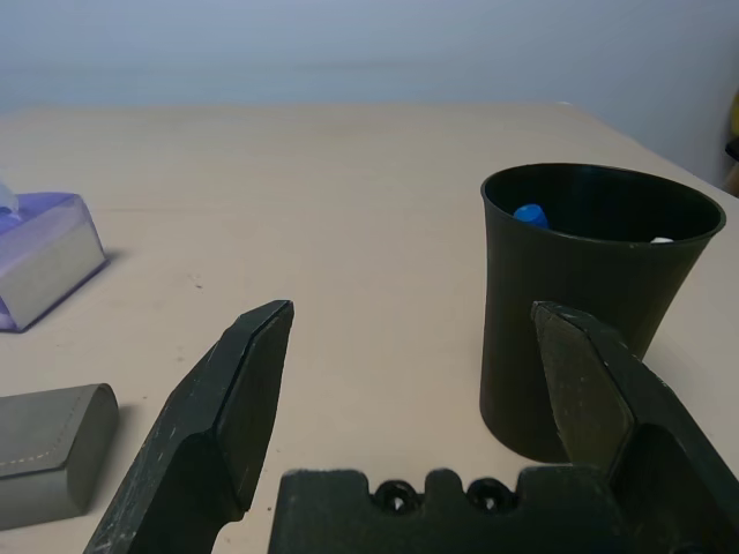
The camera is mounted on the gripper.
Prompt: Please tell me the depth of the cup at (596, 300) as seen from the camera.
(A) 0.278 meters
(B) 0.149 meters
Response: B

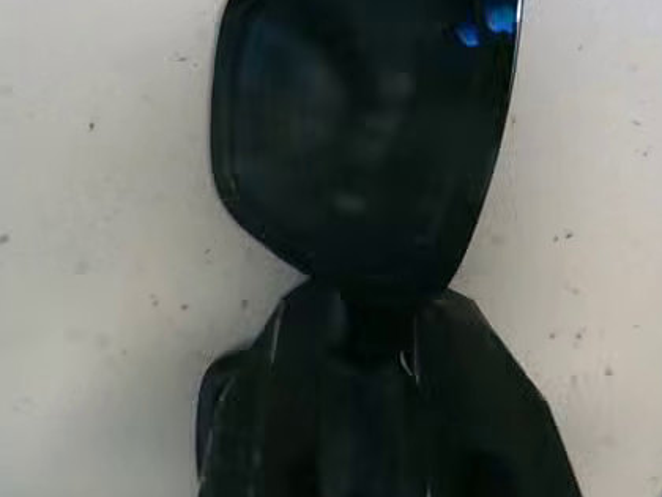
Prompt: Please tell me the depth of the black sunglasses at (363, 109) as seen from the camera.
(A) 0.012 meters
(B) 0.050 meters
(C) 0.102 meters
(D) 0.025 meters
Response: C

